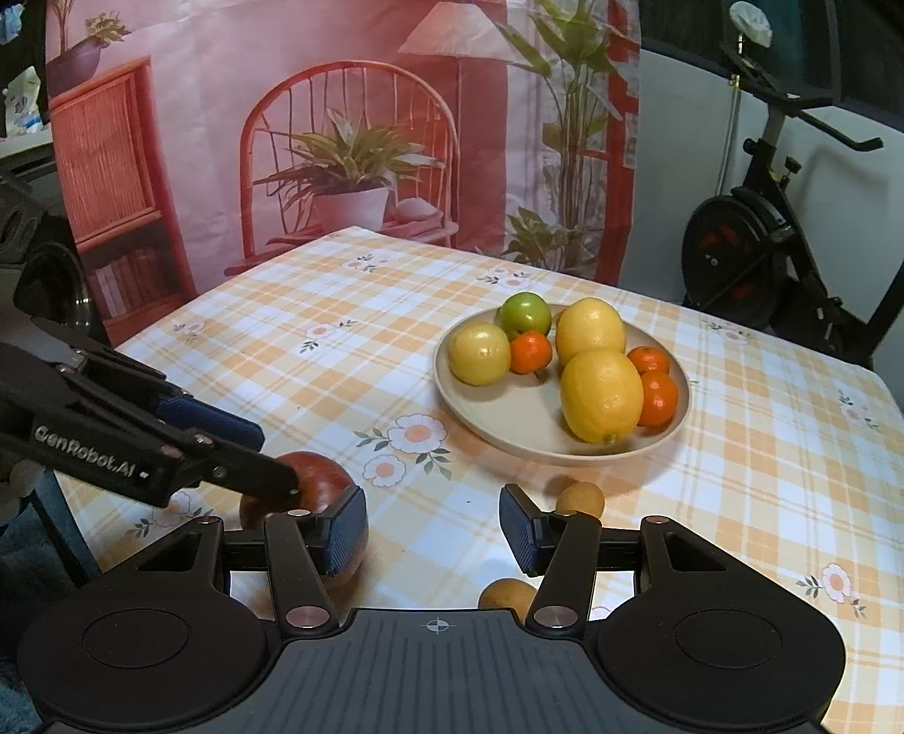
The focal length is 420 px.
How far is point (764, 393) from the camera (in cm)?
29.8
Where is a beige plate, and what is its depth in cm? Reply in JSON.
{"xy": [516, 414], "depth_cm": 28.9}
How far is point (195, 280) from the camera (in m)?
0.654
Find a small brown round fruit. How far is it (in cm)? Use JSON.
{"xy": [585, 498], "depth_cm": 20.7}
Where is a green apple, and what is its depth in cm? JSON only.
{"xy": [525, 311], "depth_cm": 33.1}
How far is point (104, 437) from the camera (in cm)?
9.3
